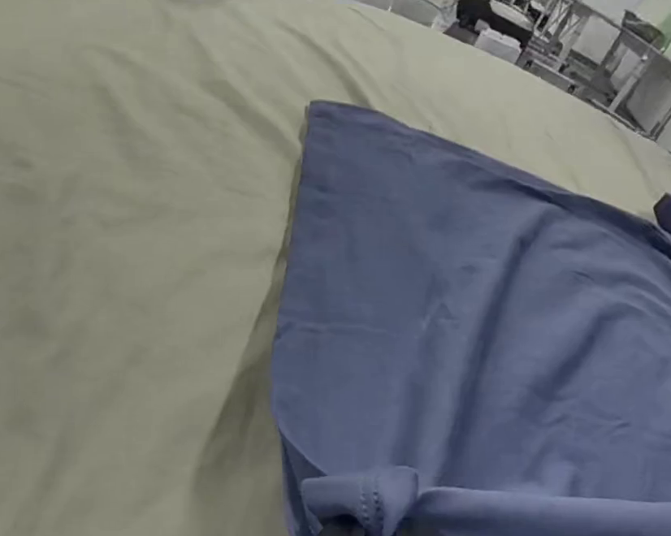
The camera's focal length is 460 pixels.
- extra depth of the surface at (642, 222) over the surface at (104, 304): 24.0 cm.
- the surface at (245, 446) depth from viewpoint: 19.1 cm.
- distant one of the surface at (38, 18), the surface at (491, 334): The surface at (38, 18).
